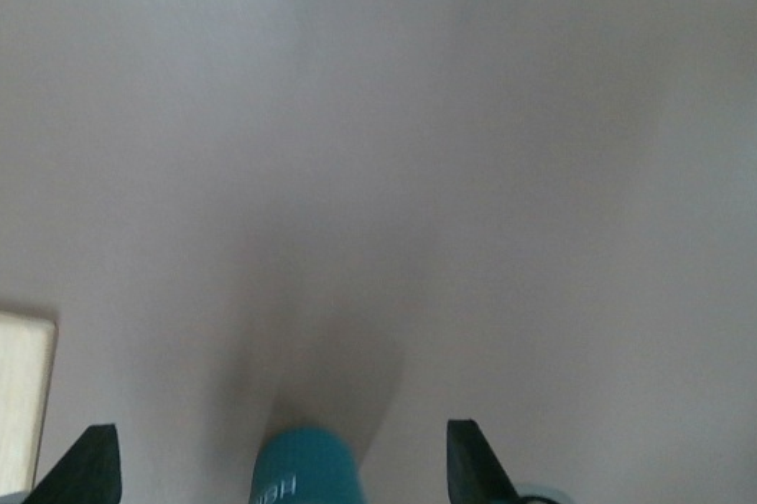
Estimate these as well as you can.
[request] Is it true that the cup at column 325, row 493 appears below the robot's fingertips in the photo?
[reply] yes
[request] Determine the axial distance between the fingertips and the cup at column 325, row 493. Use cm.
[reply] 13.2 centimeters
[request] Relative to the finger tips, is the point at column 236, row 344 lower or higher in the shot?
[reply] higher
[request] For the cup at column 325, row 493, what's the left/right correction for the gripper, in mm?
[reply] right: 14 millimeters
